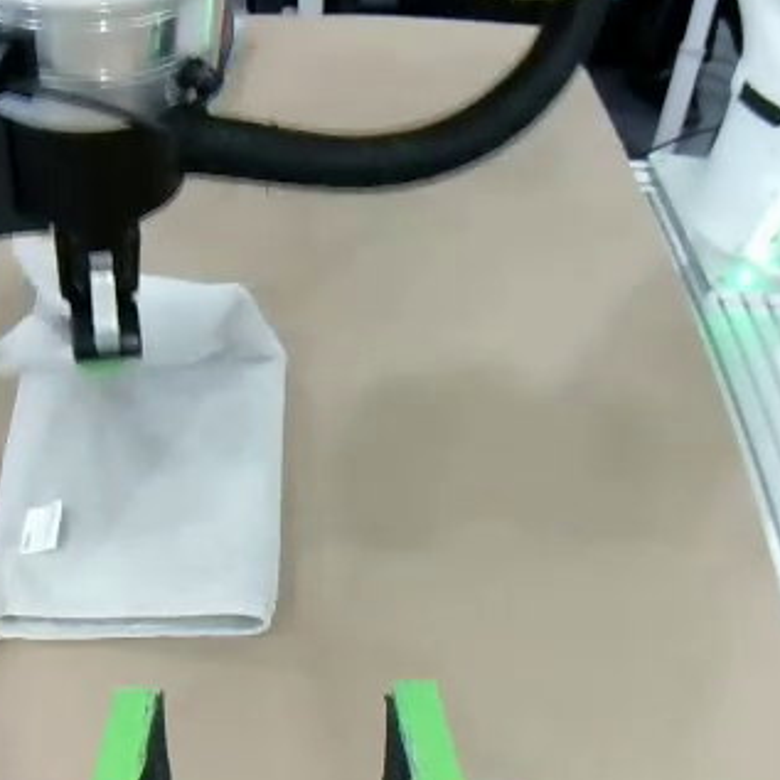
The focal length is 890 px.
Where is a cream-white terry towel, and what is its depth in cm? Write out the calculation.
Location: (139, 500)
Edge pixels: (5, 456), (282, 478)
Size in the image = √((282 − 5)² + (478 − 456)²) = 278 px
True size ≈ 17.3 cm
Distance = focal length × true size / size in the image = 890 × 17.3 / 278 = 55.4 cm
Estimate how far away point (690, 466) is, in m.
0.53
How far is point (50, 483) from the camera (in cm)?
52.7
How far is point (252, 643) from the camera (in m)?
0.47
